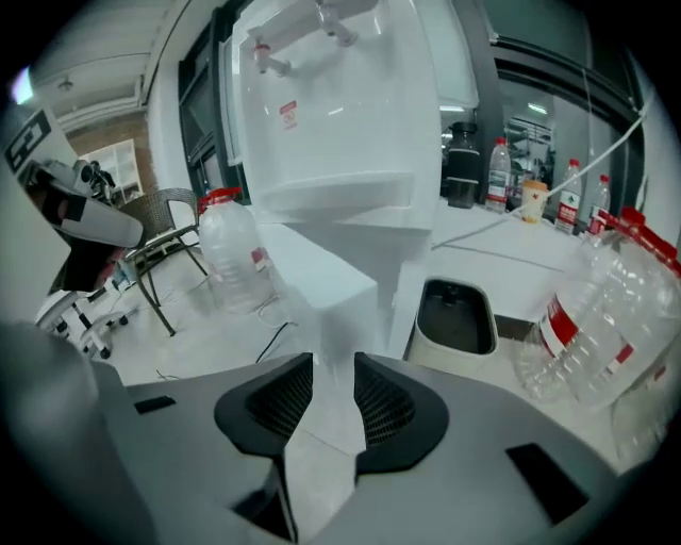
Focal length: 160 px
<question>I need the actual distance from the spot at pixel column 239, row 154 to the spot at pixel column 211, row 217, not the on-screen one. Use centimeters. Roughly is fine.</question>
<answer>96 centimeters</answer>
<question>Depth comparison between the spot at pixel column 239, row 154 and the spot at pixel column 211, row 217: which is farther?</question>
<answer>the spot at pixel column 239, row 154</answer>
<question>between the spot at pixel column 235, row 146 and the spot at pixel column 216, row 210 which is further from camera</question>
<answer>the spot at pixel column 235, row 146</answer>
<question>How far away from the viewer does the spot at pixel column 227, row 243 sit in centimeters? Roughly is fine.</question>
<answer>51 centimeters</answer>
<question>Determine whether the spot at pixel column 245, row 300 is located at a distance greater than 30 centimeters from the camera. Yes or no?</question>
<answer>yes</answer>
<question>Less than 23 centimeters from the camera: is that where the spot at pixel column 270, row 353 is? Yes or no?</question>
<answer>no</answer>
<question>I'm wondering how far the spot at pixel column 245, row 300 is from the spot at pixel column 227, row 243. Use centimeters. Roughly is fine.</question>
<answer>25 centimeters</answer>
